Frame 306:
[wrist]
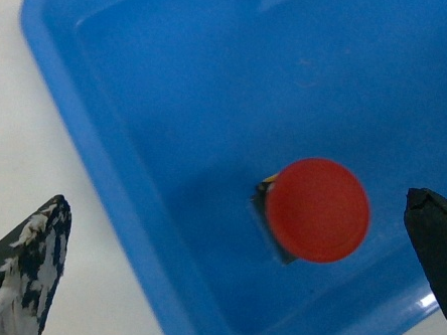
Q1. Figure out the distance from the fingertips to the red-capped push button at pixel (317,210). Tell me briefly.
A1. About 0.056 m straight-line.

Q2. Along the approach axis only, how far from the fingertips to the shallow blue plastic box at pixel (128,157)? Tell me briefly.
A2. Approximately 0.110 m.

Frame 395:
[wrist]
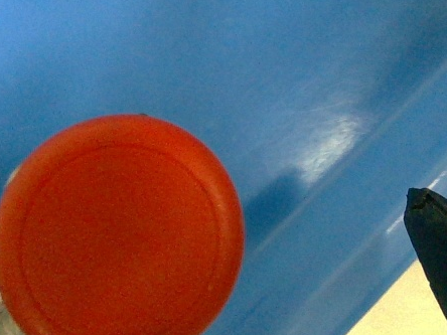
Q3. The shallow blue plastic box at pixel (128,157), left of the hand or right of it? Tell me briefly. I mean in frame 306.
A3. The answer is left.

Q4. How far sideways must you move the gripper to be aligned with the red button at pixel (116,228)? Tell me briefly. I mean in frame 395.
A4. 0.022 m to the left or so.

